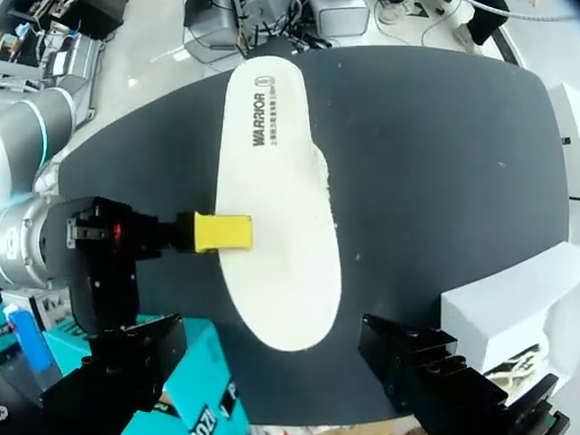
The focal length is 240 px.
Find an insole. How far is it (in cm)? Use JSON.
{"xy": [276, 207], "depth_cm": 16.8}
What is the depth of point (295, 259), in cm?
16.6
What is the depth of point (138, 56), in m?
1.094
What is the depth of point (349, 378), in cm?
35.1
